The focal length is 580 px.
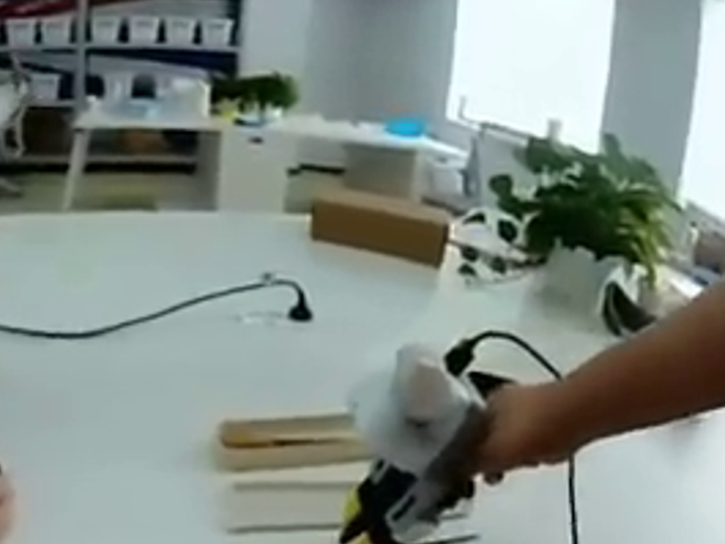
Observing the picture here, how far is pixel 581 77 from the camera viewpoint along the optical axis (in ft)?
11.124

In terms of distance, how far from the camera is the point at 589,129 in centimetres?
335.0

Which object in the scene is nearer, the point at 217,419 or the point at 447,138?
the point at 217,419

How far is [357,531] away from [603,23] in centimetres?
357.8

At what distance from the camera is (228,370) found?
0.689 meters

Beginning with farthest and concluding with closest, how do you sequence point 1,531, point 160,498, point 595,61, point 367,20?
point 367,20 > point 595,61 > point 160,498 > point 1,531

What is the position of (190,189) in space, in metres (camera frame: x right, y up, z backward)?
(-1.326, 0.663, -4.381)

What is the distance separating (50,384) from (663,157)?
2.994 m

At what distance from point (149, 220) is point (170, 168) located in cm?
411.4

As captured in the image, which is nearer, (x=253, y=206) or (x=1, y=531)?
(x=1, y=531)

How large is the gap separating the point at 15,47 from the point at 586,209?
5.538 meters

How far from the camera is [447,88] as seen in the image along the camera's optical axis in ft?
16.014

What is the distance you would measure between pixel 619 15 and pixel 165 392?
3.308 metres

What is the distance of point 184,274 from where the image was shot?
0.952 meters

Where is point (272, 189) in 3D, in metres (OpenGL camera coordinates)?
(-0.507, 0.475, -3.294)

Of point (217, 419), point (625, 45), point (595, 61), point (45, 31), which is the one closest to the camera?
point (217, 419)

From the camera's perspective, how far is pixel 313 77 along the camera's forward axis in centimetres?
598.7

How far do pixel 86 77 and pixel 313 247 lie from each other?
4861 mm

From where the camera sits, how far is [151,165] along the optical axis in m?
5.022

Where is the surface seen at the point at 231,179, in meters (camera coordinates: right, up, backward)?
(-0.728, 0.536, -3.209)

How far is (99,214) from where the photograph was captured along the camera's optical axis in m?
1.213

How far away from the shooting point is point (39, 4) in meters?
4.747

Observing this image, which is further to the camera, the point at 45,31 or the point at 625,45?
the point at 45,31
